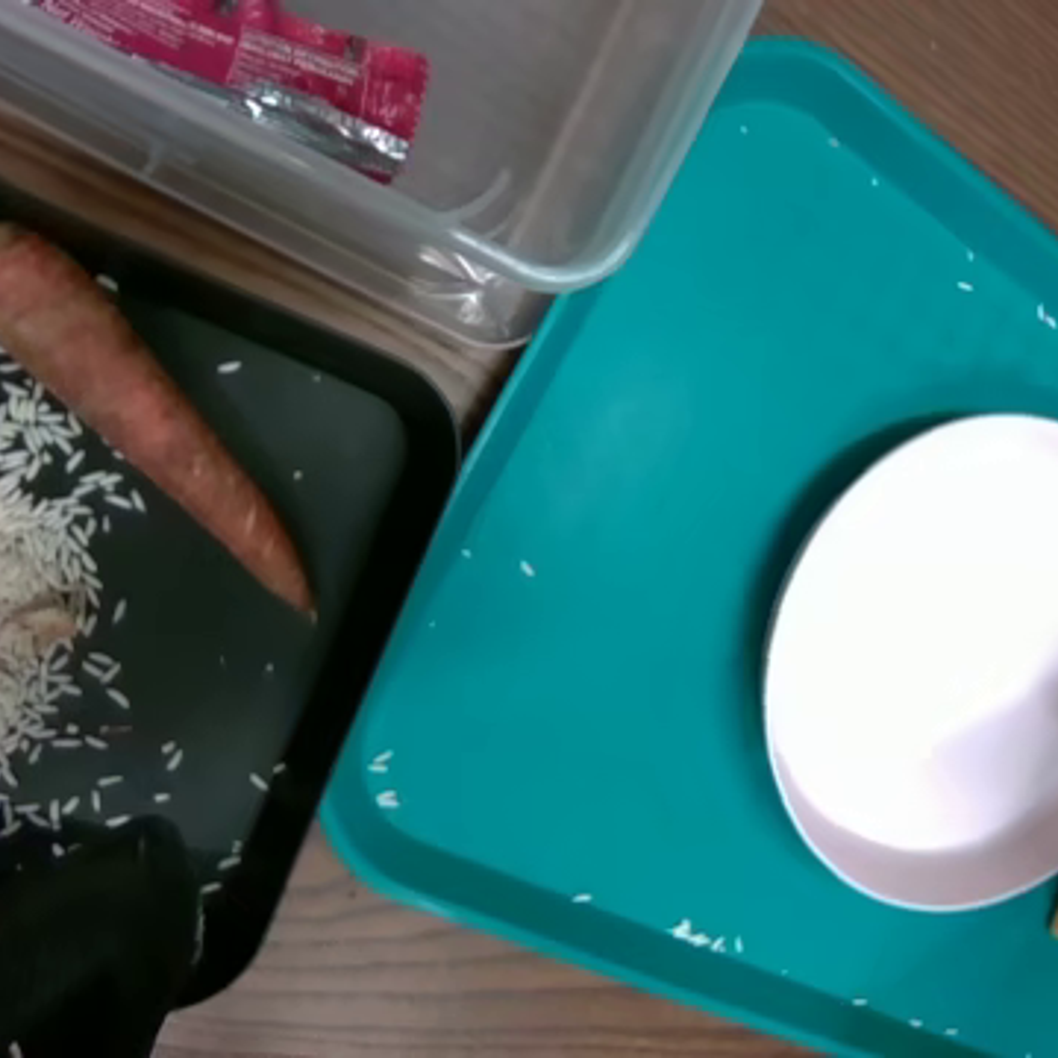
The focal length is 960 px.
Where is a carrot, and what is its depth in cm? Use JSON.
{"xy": [39, 304], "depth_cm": 23.2}
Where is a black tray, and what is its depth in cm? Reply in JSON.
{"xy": [333, 412], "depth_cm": 28.1}
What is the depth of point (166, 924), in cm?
9.1
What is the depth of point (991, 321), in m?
0.35
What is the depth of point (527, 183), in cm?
28.8
